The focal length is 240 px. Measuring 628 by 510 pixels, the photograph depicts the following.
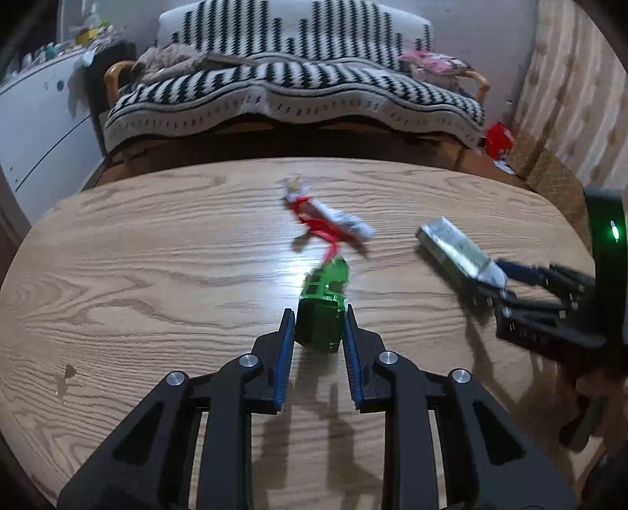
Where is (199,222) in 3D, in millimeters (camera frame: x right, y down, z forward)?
(-116, -31, 222)

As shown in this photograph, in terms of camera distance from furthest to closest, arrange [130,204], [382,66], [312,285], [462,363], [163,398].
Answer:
1. [382,66]
2. [130,204]
3. [462,363]
4. [312,285]
5. [163,398]

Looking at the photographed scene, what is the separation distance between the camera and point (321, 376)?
145 millimetres

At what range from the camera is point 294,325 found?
0.362ft

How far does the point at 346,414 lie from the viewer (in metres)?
0.129

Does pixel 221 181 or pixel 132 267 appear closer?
pixel 132 267

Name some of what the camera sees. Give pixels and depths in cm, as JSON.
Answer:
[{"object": "green wrapper", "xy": [324, 306], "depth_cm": 11.4}]

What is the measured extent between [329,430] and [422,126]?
1.022 meters

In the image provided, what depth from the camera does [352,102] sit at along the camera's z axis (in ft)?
2.348

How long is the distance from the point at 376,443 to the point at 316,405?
0.161 feet

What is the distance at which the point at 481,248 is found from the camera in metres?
0.235

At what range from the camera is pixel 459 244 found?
0.648 feet

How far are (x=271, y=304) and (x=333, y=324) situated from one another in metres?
0.076

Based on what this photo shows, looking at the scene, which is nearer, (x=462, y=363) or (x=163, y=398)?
(x=163, y=398)

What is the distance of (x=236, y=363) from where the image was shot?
74 mm

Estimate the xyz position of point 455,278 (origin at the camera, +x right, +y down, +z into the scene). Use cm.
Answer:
(12.9, 2.3, 19.3)

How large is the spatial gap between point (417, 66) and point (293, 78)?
772mm

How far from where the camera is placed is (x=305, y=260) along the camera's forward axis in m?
0.204
